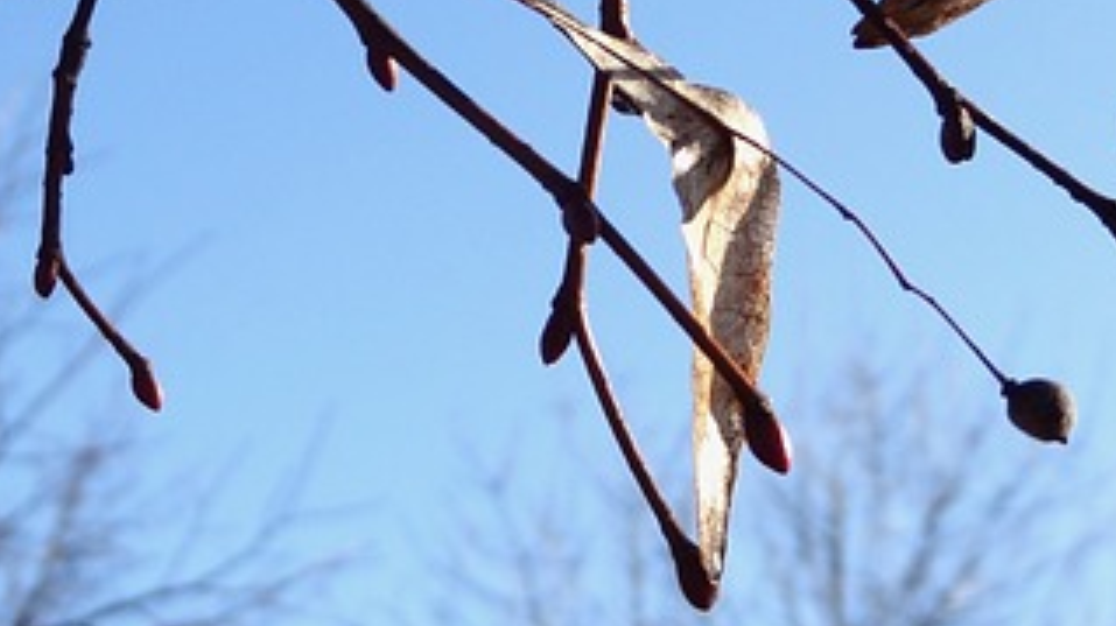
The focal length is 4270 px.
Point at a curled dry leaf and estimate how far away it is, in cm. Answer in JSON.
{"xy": [708, 232], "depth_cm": 49.2}
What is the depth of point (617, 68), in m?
0.486
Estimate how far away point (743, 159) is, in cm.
49.5
